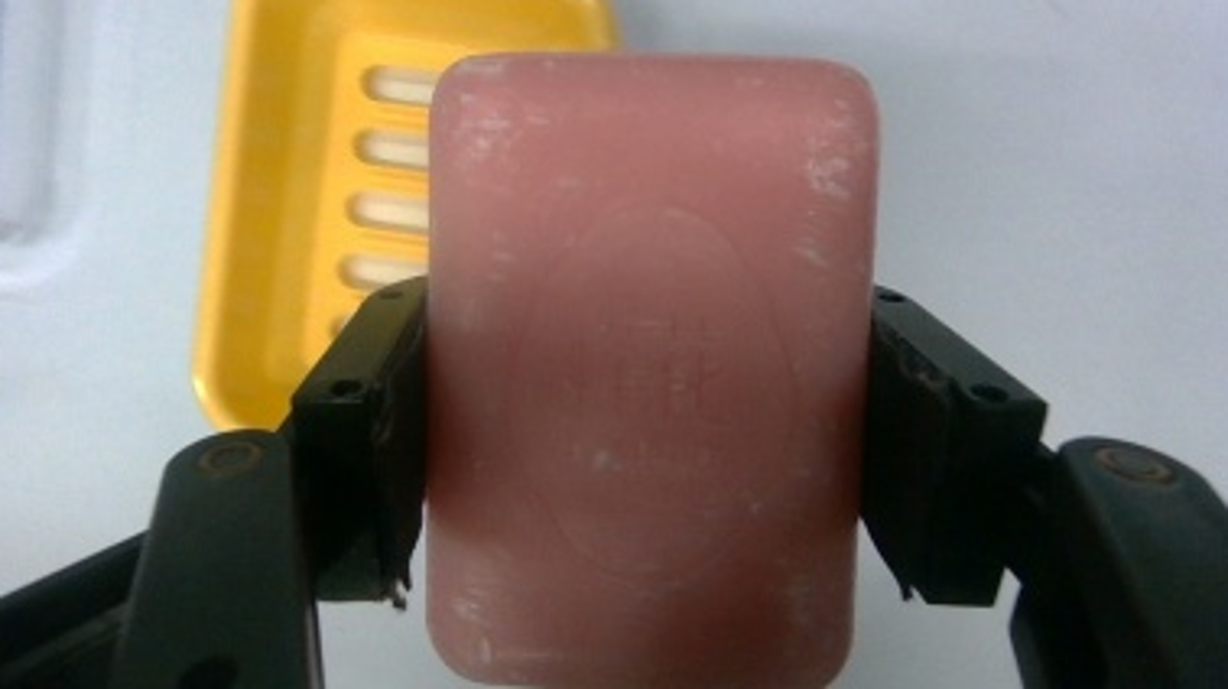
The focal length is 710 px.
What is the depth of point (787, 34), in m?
0.196
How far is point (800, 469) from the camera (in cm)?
7.1
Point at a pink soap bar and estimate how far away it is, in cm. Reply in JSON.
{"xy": [654, 183], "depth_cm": 6.8}
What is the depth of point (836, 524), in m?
0.074
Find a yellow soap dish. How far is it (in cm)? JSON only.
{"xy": [368, 8], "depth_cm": 18.5}
